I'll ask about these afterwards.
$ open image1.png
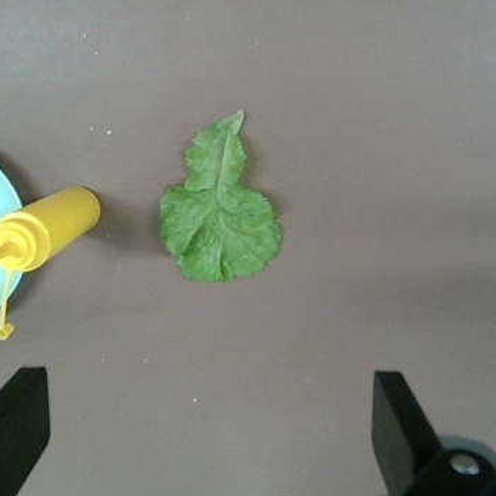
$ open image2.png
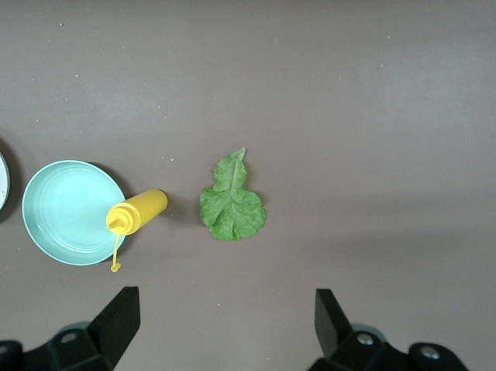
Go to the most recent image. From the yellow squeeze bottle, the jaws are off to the right as seen in the photo.
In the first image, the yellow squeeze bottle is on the left.
